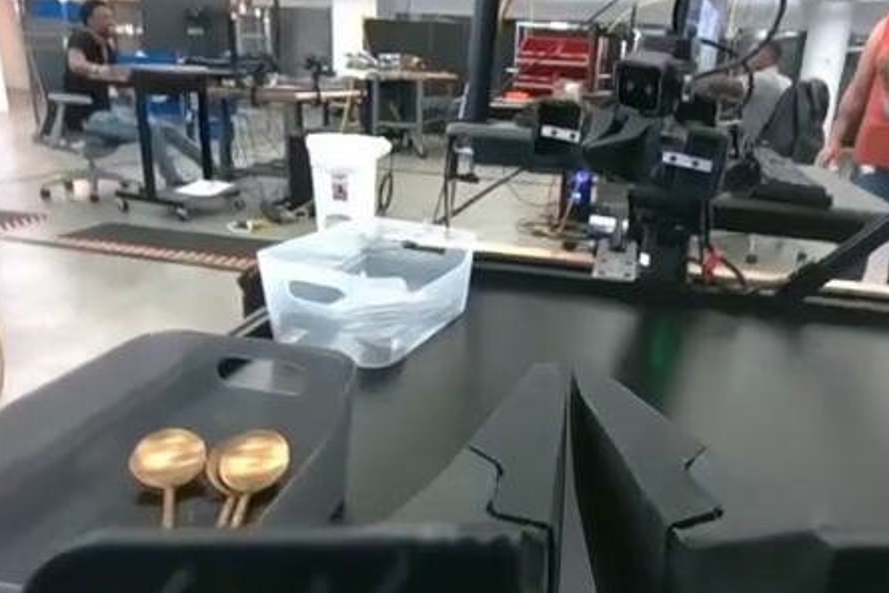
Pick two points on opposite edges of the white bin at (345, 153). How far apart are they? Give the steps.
Actual span ≈ 36.8 cm
Opposite edges: (313, 181), (377, 181)
Span in pixels = 377 - 313 = 64 px
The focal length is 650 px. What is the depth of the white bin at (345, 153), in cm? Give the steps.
Distance from the camera = focal length * actual span / span in pixels = 650 * 36.8 / 64 = 373.7 cm
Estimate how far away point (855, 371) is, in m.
0.58
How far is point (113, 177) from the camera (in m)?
4.47
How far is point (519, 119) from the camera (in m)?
1.20
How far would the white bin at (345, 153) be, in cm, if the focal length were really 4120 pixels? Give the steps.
Distance from the camera = focal length * actual span / span in pixels = 4120 * 36.8 / 64 = 2369.0 cm
